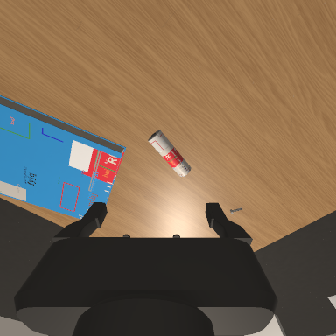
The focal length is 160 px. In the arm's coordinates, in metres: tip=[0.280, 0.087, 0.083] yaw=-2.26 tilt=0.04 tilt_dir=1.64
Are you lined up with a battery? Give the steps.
Battery: pixel (170, 153)
Where the gripper would land: (161, 163)
Gap right in the image: about 0.012 m
Gap up in the image: about 0.026 m
Image right, in the arm's axes = (cos(yaw), sin(yaw)) = (cos(-2.26), sin(-2.26)) = (-0.636, -0.772)
Image up, in the arm's axes = (-sin(yaw), cos(yaw)) = (0.772, -0.636)
Move = gap right * image right + gap up * image up = 0.012 * (-0.636, -0.772) + 0.026 * (0.772, -0.636) = (0.012, -0.026) m
Target = tip + move = (0.280, 0.087) + (0.012, -0.026) = (0.292, 0.061) m
Length of the move = sqrt(0.012^2 + (-0.026)^2) = 0.029 m
Lined up (within 0.02 m)? 0.029 >= 0.02, so no
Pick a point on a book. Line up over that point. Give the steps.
Book: pixel (24, 151)
Where the gripper would land: (161, 163)
Gap right in the image: about -0.181 m
Gap up in the image: about 0.027 m
Image right, in the arm's axes = (cos(yaw), sin(yaw)) = (cos(-2.26), sin(-2.26)) = (-0.636, -0.772)
Image up, in the arm's axes = (-sin(yaw), cos(yaw)) = (0.772, -0.636)
Move = gap right * image right + gap up * image up = -0.181 * (-0.636, -0.772) + 0.027 * (0.772, -0.636) = (0.136, 0.123) m
Target = tip + move = (0.280, 0.087) + (0.136, 0.123) = (0.416, 0.210) m
Length of the move = sqrt(0.136^2 + 0.123^2) = 0.183 m
Already lined up (within 0.02 m)? 0.183 >= 0.02, so no
